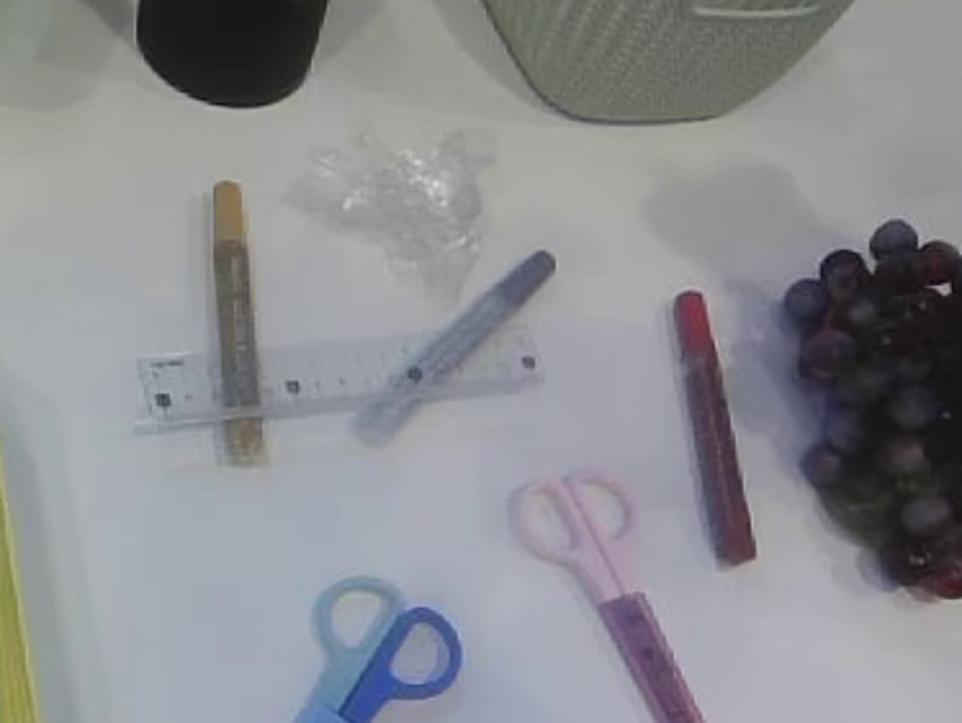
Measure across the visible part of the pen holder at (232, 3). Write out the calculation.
Real span: about 8.0 cm
Edges: (137, 16), (322, 16)
Apparent span = 322 - 137 = 185 px
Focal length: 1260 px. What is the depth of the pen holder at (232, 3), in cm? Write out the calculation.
Distance from the camera = focal length * real span / apparent span = 1260 * 8.0 / 185 = 54.5 cm
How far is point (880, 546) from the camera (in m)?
0.508
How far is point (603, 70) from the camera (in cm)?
56.8
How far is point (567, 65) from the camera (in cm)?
57.4
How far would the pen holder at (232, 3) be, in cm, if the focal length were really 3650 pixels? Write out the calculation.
Distance from the camera = focal length * real span / apparent span = 3650 * 8.0 / 185 = 157.8 cm
